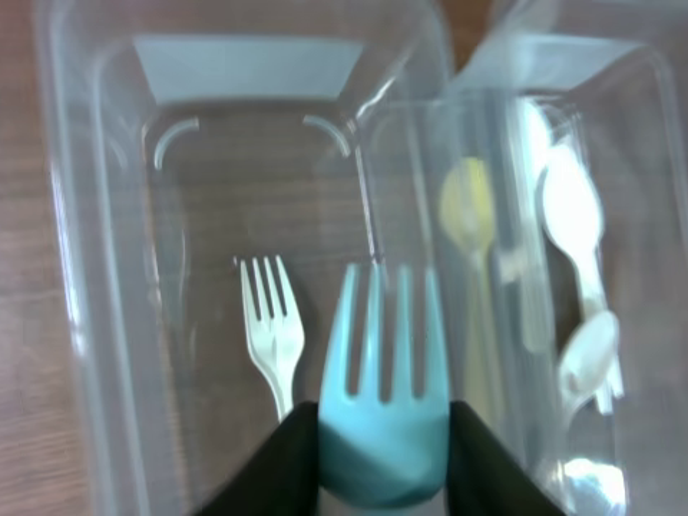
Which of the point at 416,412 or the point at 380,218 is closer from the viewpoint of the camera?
the point at 416,412

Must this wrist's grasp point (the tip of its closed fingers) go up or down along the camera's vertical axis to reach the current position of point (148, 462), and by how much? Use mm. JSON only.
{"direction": "down", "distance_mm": 64}

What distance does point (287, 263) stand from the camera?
25.2 centimetres

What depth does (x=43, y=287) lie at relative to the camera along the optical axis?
0.226 m

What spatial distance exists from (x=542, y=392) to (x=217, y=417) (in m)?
0.193

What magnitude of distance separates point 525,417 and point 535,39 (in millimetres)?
216

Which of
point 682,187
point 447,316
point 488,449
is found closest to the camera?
point 488,449

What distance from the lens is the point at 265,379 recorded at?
0.806 feet

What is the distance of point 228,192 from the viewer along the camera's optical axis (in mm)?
247

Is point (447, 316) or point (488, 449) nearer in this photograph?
point (488, 449)

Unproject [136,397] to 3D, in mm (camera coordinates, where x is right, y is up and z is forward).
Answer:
(-99, -67, 232)

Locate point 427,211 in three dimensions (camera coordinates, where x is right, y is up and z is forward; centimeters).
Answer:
(5.0, 2.7, 27.2)

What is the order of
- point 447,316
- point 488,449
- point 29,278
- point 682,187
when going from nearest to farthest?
1. point 488,449
2. point 29,278
3. point 447,316
4. point 682,187

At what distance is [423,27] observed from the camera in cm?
17.4

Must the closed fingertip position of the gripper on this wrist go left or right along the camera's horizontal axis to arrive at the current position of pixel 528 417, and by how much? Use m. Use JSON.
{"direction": "right", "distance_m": 0.107}

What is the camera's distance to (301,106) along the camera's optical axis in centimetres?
25.4

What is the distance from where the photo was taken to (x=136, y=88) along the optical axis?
0.721 feet

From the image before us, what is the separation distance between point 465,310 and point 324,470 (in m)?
0.204

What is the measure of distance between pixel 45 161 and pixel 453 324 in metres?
0.225

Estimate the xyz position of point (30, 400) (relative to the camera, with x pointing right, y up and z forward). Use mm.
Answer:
(-141, -65, 222)

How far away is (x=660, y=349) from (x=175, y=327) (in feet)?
1.033

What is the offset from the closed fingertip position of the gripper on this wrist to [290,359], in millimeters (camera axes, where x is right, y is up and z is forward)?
(-35, -19, 154)

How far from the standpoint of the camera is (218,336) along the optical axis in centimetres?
24.2

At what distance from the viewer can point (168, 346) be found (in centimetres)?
23.7

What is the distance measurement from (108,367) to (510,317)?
8.68 inches

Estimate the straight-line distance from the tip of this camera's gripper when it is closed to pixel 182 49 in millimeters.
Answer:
161
